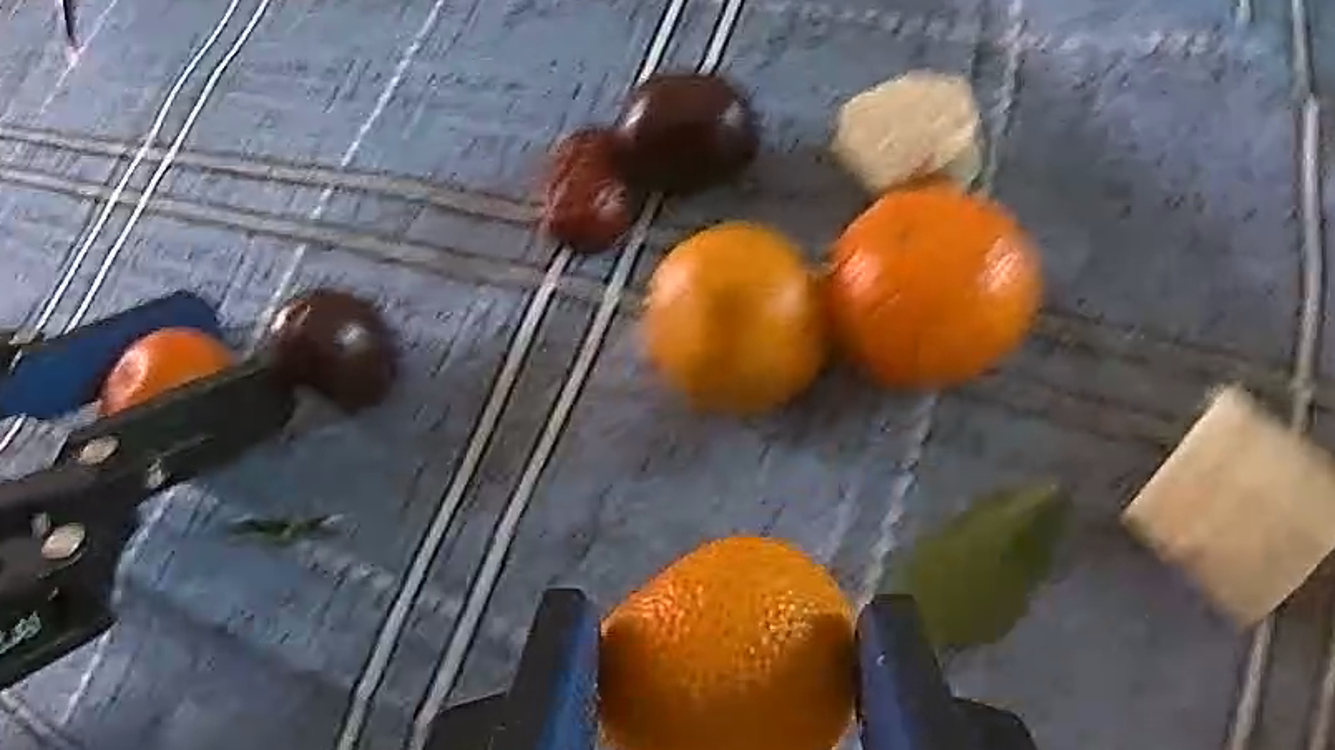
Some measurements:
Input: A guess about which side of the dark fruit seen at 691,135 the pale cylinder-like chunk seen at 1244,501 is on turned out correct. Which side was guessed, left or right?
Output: Right.
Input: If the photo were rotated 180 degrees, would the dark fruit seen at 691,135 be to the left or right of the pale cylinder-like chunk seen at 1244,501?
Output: Right.
